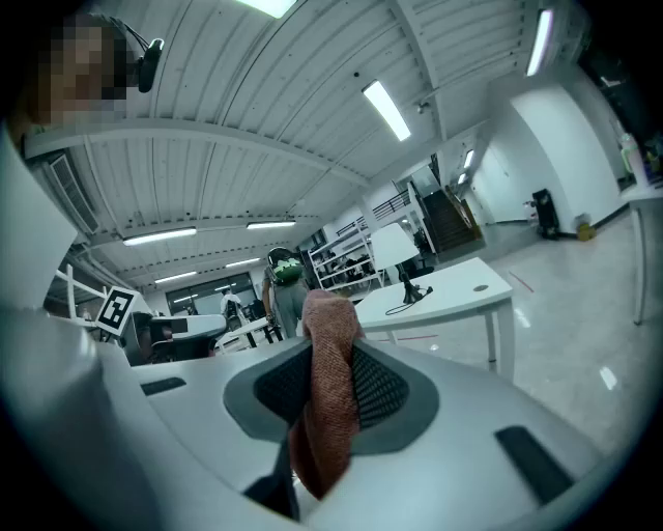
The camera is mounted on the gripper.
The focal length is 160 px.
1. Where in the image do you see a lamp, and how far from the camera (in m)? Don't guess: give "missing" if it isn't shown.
[393, 248], 0.64 m
